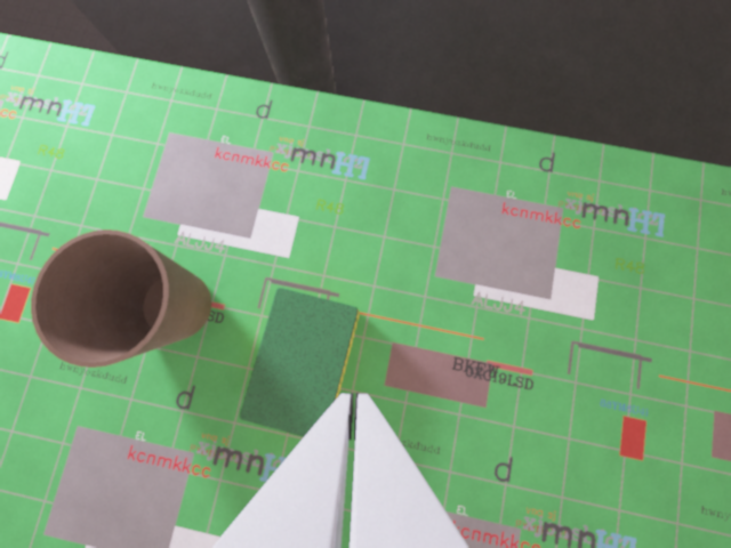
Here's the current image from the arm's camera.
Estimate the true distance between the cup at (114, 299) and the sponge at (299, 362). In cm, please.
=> 15.1 centimetres
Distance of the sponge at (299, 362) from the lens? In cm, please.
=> 25.3 centimetres
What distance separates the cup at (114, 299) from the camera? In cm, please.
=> 26.7 centimetres
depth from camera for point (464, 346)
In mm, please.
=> 290 millimetres
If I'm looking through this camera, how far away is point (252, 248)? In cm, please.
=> 30.5 centimetres
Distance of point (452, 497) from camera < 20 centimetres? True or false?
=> false
